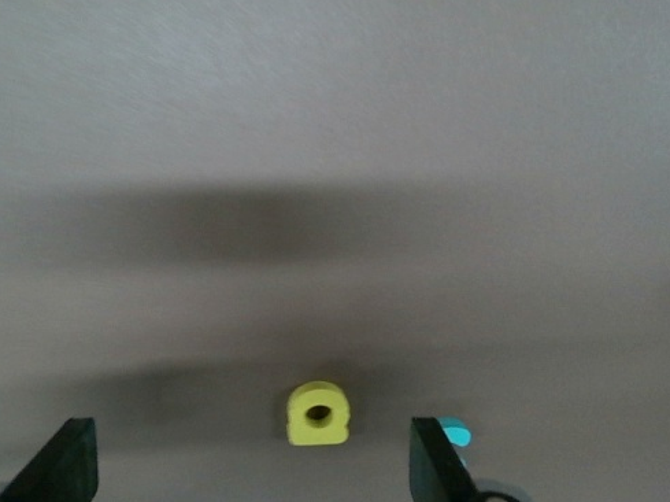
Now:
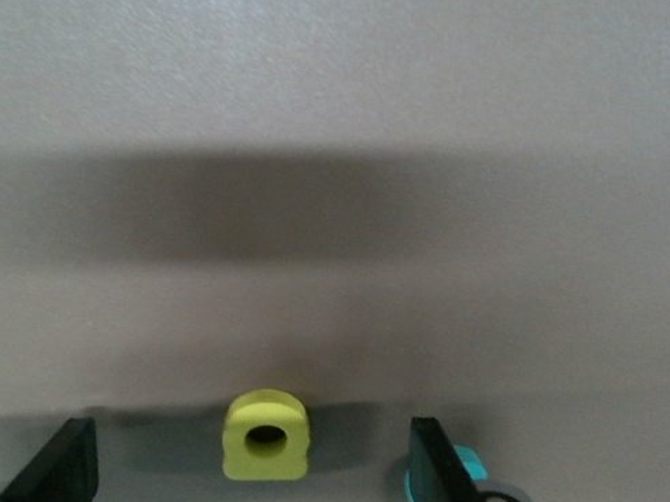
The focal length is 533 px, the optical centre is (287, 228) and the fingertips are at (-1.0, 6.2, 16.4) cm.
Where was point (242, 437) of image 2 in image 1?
[302, 416]
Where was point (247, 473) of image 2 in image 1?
[306, 440]
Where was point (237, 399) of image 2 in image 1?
[296, 389]
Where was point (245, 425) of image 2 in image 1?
[304, 407]
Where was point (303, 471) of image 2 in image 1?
[346, 436]
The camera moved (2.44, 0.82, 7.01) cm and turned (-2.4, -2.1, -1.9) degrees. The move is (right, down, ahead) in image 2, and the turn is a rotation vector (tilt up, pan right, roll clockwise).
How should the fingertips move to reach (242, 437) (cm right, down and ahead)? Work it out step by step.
In image 1: (302, 416)
Lens distortion: small
Corrected for the turn = (302, 416) rotated by (2.4, 2.1, 1.9) degrees = (315, 392)
Parallax in x = 315 - 242 = 73 px
Pixels from centre = 315 - 287 = 28 px
Depth = (focal length · move right - pixels from centre · move ahead) / parallax = (533 · 2.44 - 28 · 7.01) / 73 = (1300.52 - 196.28) / 73 = 1104.24 / 73 = 15.1 cm
Right of the camera = (x - centre x) · depth / focal length = (242 - 287) · 15.1 / 533 = -1.3 cm
Down from the camera = (y - centre y) · depth / focal length = (437 - 228) · 15.1 / 533 = 5.9 cm
Offset = (right, down, depth) - fingertips = (-1.3, 5.9, 15.1) - (-1.0, 6.2, 16.4) = (-0.3, -0.3, -1.3) cm
Would the fingertips close on that exact spot? yes
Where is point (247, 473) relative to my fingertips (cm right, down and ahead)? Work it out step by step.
In image 1: (306, 440)
Lens distortion: small
Corrected for the turn = (306, 440) rotated by (2.4, 2.1, 1.9) degrees = (319, 416)
Parallax in x = 319 - 247 = 72 px
Pixels from centre = 319 - 287 = 32 px
Depth = (focal length · move right - pixels from centre · move ahead) / parallax = (533 · 2.44 - 32 · 7.01) / 72 = (1300.52 - 224.32) / 72 = 1076.2 / 72 = 14.9 cm
Right of the camera = (x - centre x) · depth / focal length = (247 - 287) · 14.9 / 533 = -1.1 cm
Down from the camera = (y - centre y) · depth / focal length = (473 - 228) · 14.9 / 533 = 6.8 cm
Offset = (right, down, depth) - fingertips = (-1.1, 6.8, 14.9) - (-1.0, 6.2, 16.4) = (-0.1, 0.6, -1.5) cm
Would the fingertips close on that exact spot? yes
